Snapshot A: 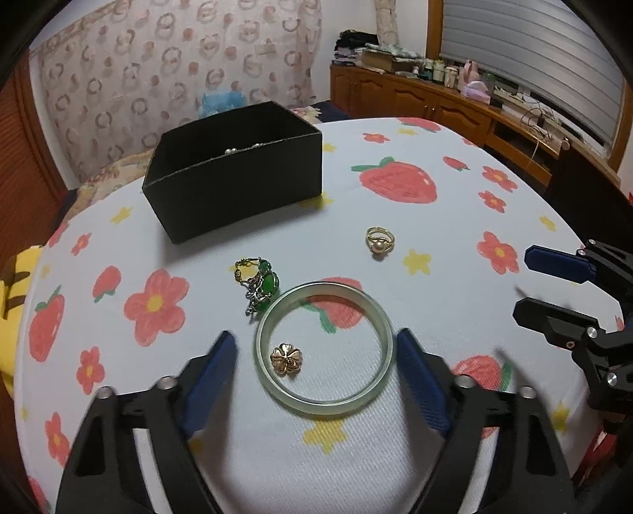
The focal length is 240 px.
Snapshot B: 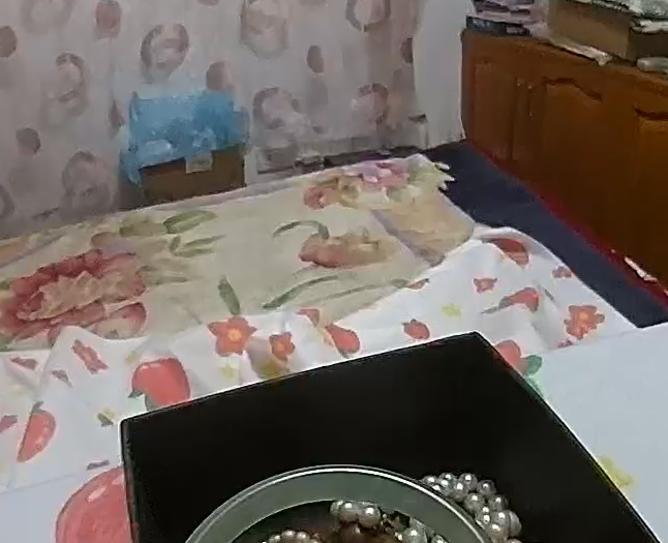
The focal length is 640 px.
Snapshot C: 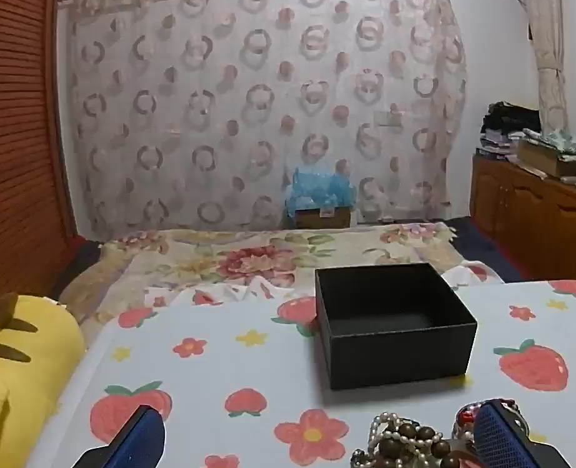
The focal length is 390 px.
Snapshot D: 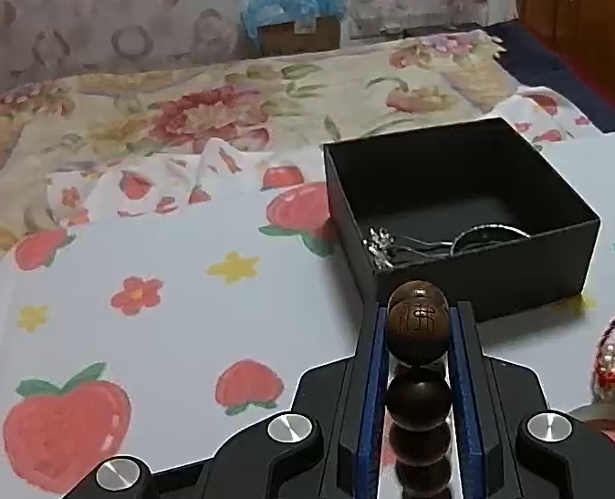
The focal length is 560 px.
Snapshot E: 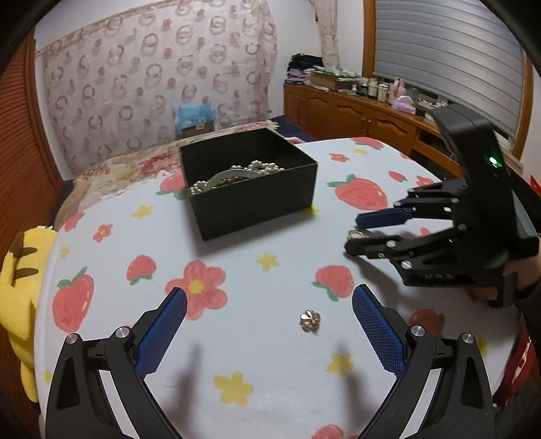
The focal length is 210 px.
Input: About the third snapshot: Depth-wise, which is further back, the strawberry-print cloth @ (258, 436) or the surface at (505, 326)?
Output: the surface at (505, 326)
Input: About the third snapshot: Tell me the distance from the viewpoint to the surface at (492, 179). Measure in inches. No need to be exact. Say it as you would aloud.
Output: eighty inches
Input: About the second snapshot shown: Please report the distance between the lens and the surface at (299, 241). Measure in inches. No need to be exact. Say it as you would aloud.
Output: forty-four inches
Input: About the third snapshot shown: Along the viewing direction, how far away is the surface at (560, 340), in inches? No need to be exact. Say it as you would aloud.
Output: thirteen inches
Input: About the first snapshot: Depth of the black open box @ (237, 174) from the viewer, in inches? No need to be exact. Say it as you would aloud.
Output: six inches
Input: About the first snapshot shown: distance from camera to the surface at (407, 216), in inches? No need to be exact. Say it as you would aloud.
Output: seven inches
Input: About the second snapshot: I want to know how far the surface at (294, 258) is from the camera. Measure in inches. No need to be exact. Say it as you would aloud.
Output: forty-two inches
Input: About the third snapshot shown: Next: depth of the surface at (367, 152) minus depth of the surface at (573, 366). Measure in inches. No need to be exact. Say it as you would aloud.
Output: seventy-four inches
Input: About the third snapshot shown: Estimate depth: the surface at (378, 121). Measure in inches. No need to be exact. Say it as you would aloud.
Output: eighty-three inches
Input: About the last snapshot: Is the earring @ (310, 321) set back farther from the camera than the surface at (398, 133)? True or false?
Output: false
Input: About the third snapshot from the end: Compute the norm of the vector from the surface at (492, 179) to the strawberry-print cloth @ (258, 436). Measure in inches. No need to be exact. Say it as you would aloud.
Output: eighty-seven inches
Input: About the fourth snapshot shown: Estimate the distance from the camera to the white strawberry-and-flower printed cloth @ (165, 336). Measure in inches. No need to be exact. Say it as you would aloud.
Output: thirteen inches
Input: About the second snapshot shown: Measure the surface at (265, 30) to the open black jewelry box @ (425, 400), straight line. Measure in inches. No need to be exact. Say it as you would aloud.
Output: seventy-four inches
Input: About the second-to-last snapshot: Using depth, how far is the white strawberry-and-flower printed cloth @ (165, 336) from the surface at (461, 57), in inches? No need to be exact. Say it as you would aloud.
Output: forty-nine inches
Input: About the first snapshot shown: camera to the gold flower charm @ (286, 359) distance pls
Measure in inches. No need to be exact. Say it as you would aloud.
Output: four inches
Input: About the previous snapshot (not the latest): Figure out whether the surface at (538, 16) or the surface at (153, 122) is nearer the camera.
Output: the surface at (153, 122)
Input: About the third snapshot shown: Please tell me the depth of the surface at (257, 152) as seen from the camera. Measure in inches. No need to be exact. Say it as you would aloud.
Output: eighty-four inches
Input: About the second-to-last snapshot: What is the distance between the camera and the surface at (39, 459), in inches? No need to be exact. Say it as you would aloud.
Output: ten inches
